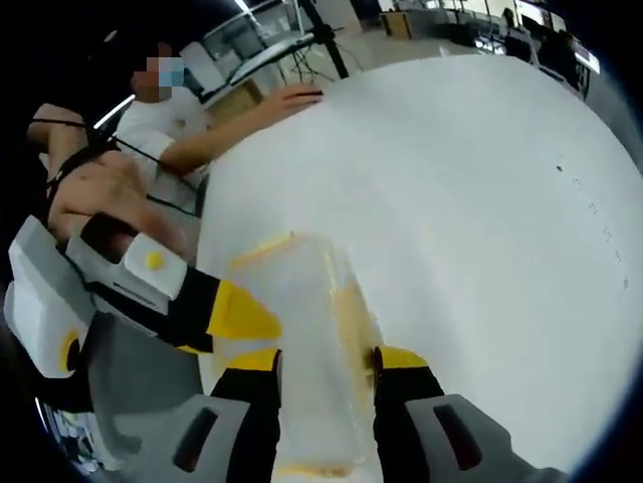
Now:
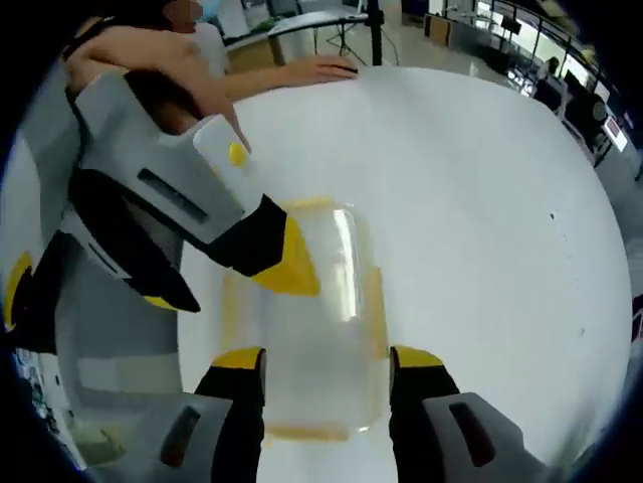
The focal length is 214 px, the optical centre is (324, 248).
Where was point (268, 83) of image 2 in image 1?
[242, 129]
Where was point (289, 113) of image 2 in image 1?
[264, 155]
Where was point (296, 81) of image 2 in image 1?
[267, 120]
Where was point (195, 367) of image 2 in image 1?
hidden
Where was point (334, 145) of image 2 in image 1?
[305, 176]
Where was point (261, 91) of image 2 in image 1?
[238, 139]
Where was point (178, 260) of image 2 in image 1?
hidden
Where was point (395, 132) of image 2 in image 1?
[365, 142]
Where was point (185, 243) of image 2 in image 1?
hidden
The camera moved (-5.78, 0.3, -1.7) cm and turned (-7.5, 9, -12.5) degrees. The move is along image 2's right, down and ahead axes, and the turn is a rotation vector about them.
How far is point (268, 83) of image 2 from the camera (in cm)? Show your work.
Match in image 1: (242, 129)
Lens distortion: too large to triangulate
Depth ~ 37.8 cm
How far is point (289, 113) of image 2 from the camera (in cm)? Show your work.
Match in image 1: (264, 155)
Lens distortion: too large to triangulate
Depth ~ 33.9 cm
